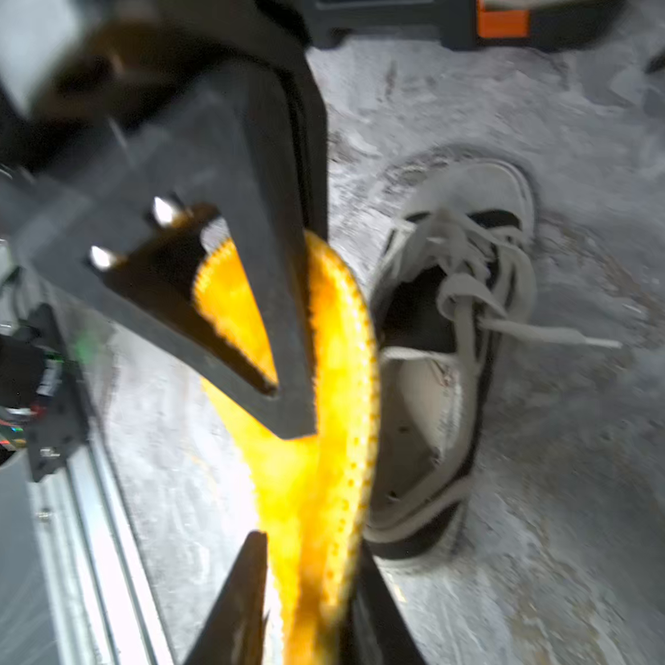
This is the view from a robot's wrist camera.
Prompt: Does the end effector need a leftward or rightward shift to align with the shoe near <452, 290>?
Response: right

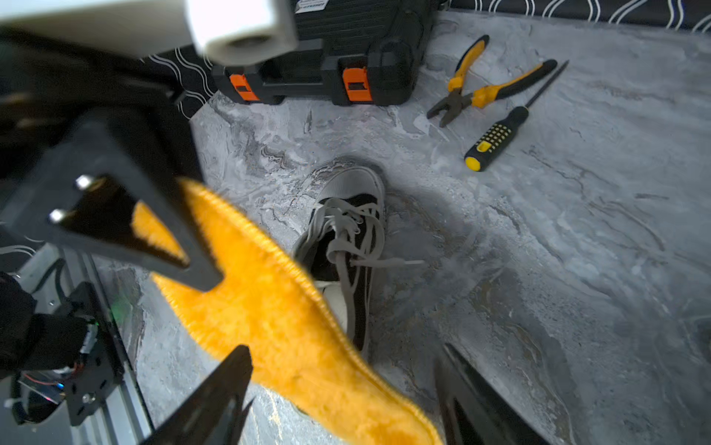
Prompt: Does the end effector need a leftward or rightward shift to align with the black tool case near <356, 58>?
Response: right

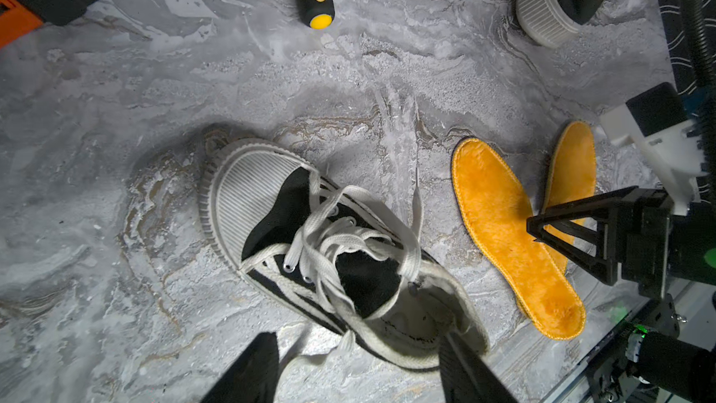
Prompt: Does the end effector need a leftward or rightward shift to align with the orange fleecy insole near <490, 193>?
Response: right

